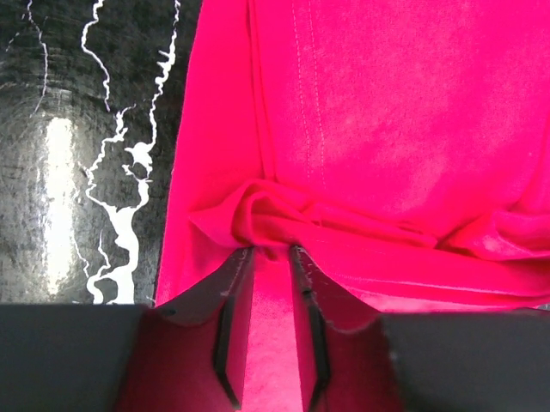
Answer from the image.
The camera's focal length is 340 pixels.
### How far away is the red cloth at pixel x=371, y=133 from the hand's fingertips (cm)? Digits only.
6.9

